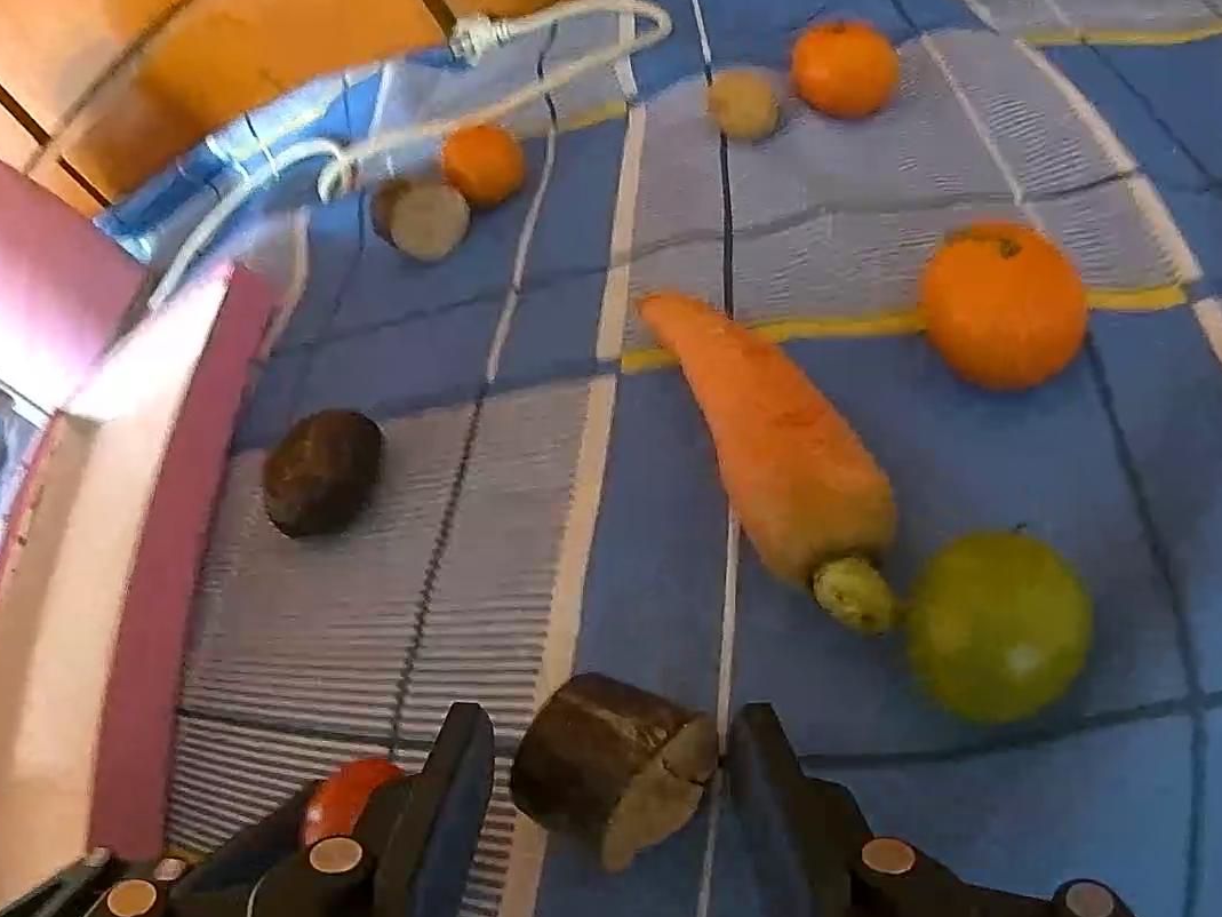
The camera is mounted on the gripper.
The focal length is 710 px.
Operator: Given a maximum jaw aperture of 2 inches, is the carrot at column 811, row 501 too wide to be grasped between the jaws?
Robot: No
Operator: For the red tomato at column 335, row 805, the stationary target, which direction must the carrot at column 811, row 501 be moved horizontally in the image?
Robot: Left
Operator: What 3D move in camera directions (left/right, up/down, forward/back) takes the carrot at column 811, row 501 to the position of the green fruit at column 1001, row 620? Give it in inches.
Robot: Right by 1.0 inches, then down by 0.8 inches, then back by 1.0 inches
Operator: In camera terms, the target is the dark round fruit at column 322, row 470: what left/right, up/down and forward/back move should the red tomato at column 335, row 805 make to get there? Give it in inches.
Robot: Left by 0.9 inches, then up by 3.0 inches, then forward by 2.2 inches
